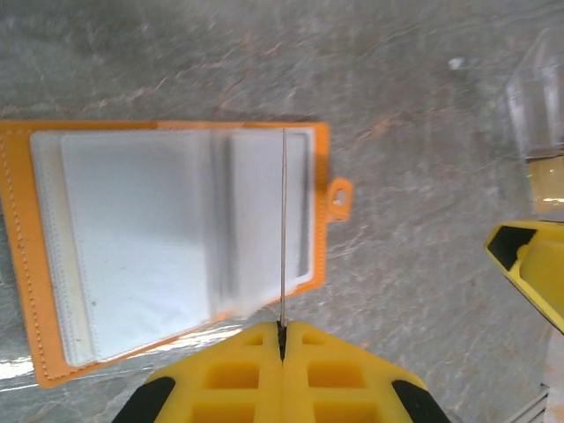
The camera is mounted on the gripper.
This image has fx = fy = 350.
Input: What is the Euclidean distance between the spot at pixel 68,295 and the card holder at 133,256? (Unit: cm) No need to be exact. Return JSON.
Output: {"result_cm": 3}
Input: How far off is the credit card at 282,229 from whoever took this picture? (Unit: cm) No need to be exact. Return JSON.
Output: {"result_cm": 20}
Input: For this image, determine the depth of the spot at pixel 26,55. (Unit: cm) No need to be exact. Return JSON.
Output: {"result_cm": 12}
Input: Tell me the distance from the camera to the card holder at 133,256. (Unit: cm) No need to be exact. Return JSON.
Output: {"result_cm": 15}
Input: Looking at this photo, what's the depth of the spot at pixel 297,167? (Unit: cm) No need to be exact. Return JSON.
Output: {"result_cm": 19}
